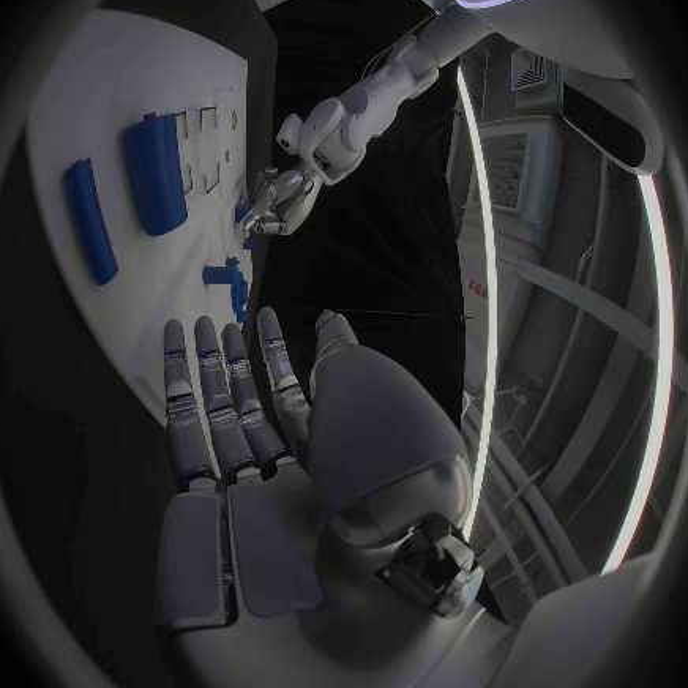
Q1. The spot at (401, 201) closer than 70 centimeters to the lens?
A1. no

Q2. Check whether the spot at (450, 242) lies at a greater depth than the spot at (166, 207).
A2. yes

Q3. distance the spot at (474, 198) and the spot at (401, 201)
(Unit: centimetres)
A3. 227.8 centimeters

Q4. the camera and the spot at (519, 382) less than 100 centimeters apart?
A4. no

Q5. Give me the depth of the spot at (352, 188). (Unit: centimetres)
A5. 86.0 centimeters

